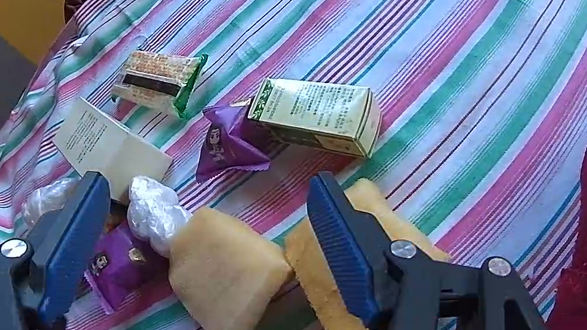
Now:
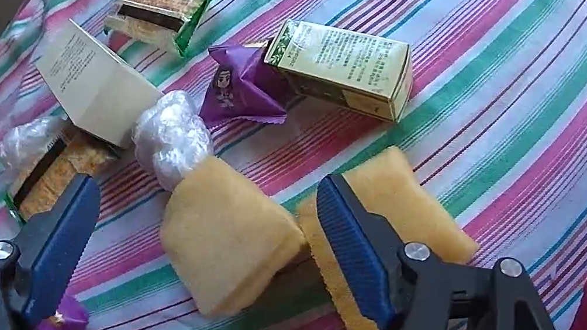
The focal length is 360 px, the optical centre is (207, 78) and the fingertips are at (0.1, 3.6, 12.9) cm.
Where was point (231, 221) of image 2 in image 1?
[229, 258]
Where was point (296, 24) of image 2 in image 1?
[273, 82]
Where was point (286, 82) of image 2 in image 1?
[269, 133]
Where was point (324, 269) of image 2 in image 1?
[309, 289]
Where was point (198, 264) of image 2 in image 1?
[203, 298]
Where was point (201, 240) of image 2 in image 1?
[205, 277]
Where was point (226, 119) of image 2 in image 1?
[220, 171]
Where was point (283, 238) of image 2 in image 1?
[273, 269]
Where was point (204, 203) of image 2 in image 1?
[205, 245]
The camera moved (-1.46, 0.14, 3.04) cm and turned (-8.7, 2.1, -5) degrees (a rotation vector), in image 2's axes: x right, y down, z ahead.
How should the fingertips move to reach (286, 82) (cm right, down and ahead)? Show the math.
Match in image 1: (269, 133)
Lens distortion: small
With the camera's turn undone = (269, 133) rotated by (8.7, -2.1, 5) degrees = (252, 82)
Shift in x = 252 - 286 = -34 px
Pixels from centre = 252 - 207 = 45 px
Depth = (focal length * move right - pixels from centre * move ahead) / shift = (360 * (-1.46) - 45 * 3.04) / (-34) = (-525.6 - 136.8) / (-34) = -662.4 / (-34) = 19.5 cm
Right of the camera = (x - centre x) * depth / focal length = (286 - 207) * 19.5 / 360 = 4.3 cm
Down from the camera = (y - centre y) * depth / focal length = (82 - 78) * 19.5 / 360 = 0.2 cm
Offset = (right, down, depth) - fingertips = (4.3, 0.2, 19.5) - (0.1, 3.6, 12.9) = (4.2, -3.4, 6.6) cm
Would the fingertips close on that exact spot? no
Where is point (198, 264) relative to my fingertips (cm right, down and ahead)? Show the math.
Match in image 1: (203, 298)
Lens distortion: too large to triangulate
Depth by eye: about 14.2 cm
Right of the camera: about -0.4 cm
Down from the camera: about 8.1 cm
Offset = (right, down, depth) - fingertips = (-0.4, 8.1, 14.2) - (0.1, 3.6, 12.9) = (-0.5, 4.5, 1.3) cm
Would the fingertips close on that exact spot? no
